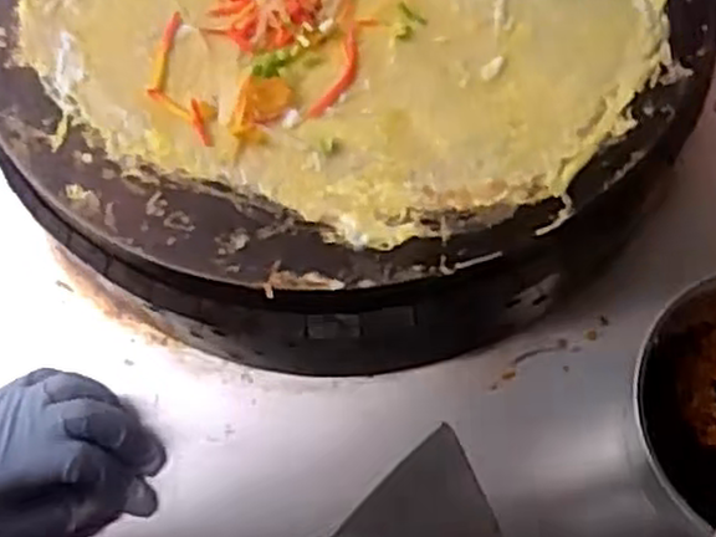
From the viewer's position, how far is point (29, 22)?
1.776 ft

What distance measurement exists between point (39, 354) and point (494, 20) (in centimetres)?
34.5

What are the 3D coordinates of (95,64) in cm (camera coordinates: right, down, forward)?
(-15.0, -11.8, 52.6)

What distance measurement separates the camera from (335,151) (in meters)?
0.484

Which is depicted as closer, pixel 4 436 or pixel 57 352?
pixel 4 436

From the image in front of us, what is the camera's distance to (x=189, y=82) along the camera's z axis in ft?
1.670

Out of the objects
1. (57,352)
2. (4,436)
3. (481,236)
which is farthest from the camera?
(57,352)

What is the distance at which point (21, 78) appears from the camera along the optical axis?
530 millimetres

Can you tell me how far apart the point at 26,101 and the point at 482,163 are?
261mm

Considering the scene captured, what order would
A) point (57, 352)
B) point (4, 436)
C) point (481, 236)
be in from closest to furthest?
point (481, 236)
point (4, 436)
point (57, 352)

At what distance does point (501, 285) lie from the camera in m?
0.467

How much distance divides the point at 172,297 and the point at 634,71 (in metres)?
0.279

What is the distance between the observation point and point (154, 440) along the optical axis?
1.777 ft

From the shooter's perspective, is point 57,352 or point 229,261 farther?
point 57,352

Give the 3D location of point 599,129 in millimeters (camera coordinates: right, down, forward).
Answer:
(129, -74, 469)

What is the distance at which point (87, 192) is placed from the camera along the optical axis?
48.8cm

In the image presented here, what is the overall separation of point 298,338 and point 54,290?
7.50 inches

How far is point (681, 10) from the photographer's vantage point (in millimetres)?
494

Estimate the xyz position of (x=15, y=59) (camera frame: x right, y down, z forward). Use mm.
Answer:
(-197, -122, 534)

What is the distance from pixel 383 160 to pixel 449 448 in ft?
0.568

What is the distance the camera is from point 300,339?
1.592ft

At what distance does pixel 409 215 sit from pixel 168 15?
0.195 meters

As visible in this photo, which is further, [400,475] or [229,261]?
[400,475]
